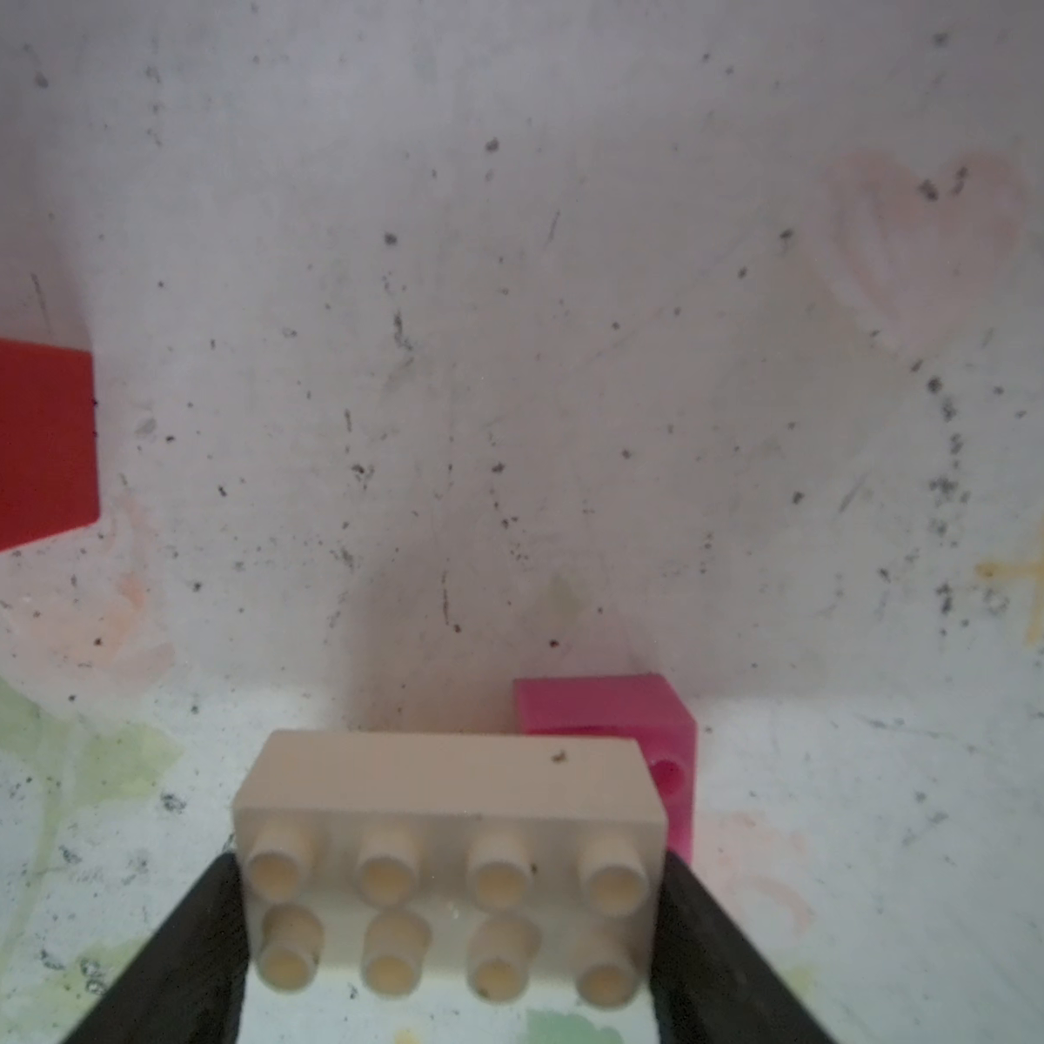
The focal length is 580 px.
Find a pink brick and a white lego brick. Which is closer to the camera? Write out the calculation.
Pink brick: pixel (635, 708), depth ≈ 11.1 cm
White lego brick: pixel (467, 857), depth ≈ 8.4 cm
Comparison: 8.4 < 11.1
Answer: white lego brick
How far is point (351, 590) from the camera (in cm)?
12.2
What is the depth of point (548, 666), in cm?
12.4
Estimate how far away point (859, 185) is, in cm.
10.3
